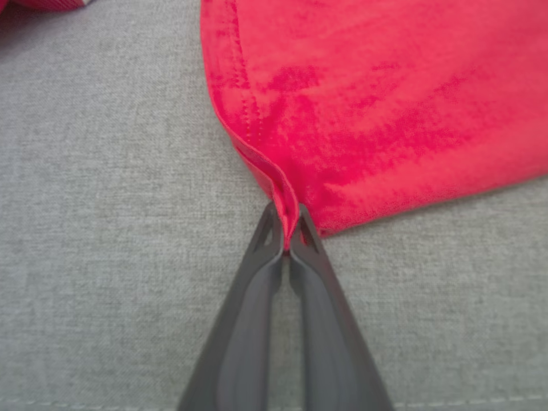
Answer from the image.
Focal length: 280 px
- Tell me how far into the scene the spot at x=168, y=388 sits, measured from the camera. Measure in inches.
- 3.5 inches
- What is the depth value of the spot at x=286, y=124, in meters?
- 0.106 meters
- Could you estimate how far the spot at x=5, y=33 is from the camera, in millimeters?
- 142 millimeters
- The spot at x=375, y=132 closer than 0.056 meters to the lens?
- no
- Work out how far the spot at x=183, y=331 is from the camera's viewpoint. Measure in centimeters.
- 9.1 centimeters
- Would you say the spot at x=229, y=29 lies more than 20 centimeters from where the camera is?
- no
